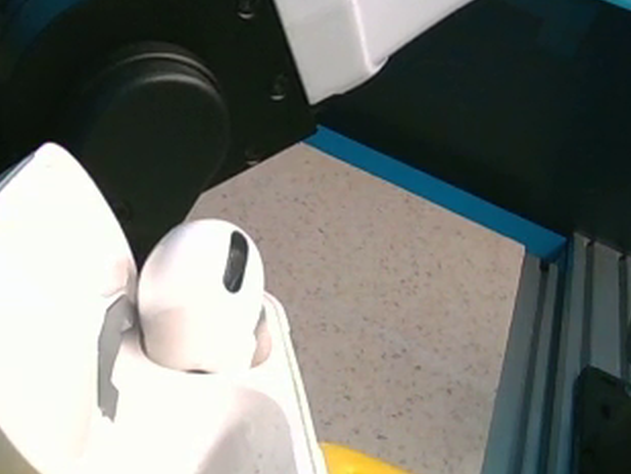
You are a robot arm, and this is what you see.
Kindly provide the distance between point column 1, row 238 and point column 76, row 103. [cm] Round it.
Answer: 9cm
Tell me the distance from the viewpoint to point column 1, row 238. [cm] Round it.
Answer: 7cm
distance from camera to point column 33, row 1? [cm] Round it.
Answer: 15cm
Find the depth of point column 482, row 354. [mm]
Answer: 575mm
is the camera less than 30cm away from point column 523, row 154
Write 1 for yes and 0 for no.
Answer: 0
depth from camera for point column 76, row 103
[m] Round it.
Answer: 0.15m
